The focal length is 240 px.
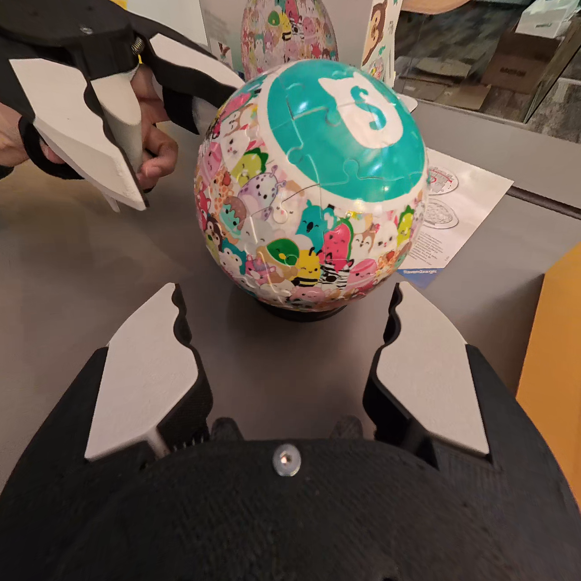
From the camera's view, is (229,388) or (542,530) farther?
(229,388)

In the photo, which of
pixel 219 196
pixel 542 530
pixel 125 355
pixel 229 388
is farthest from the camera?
pixel 229 388

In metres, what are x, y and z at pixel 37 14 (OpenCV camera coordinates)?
(-0.133, -0.145, 0.128)

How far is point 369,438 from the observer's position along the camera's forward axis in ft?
0.47

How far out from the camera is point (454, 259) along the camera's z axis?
21.4 centimetres

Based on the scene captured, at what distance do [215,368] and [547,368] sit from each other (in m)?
0.20

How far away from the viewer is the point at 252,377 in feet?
0.53

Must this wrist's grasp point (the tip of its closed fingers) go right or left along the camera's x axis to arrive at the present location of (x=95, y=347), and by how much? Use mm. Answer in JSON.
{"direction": "left", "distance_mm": 135}

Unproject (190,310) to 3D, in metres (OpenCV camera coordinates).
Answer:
(-0.077, 0.015, 0.187)

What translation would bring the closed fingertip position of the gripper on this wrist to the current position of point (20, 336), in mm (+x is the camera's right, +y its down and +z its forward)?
(-192, 40, 30)

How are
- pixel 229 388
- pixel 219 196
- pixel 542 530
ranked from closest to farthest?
1. pixel 542 530
2. pixel 219 196
3. pixel 229 388

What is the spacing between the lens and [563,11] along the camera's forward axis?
6.064ft

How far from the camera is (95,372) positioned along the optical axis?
7.4cm

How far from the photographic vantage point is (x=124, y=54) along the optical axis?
0.496ft

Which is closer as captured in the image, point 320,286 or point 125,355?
point 125,355

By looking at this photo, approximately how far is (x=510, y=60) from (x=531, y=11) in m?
0.29

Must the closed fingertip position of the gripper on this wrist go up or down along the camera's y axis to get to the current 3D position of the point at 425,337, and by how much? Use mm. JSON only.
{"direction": "down", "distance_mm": 23}

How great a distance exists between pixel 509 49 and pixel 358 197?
3.37 metres

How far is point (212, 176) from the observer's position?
0.10 metres

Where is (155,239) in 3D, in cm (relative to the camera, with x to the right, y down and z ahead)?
(-12.5, -4.7, 22.6)

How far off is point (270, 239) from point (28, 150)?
0.16 meters

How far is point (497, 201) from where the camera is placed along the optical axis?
0.26 m

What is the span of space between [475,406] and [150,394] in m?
0.09

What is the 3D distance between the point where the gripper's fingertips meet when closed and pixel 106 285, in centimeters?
15.8

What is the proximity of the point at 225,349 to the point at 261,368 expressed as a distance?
2.9cm

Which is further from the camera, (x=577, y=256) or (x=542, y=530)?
(x=577, y=256)

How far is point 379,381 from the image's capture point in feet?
0.23
